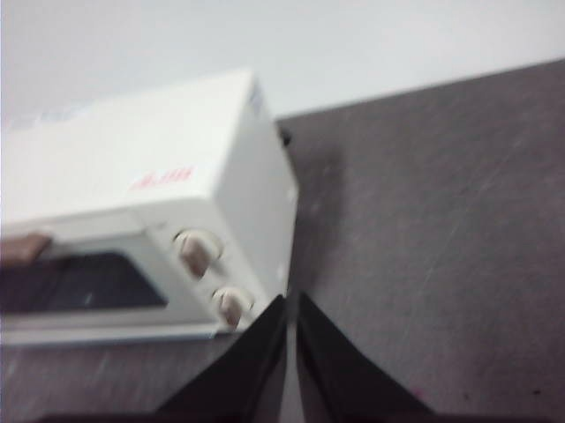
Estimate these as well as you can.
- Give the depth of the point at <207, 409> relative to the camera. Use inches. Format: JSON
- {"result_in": 2.6}
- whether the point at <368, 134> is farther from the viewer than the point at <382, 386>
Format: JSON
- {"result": true}
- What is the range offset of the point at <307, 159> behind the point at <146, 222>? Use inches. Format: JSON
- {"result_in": 13.1}
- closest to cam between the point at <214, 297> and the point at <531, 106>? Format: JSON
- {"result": "point at <214, 297>"}
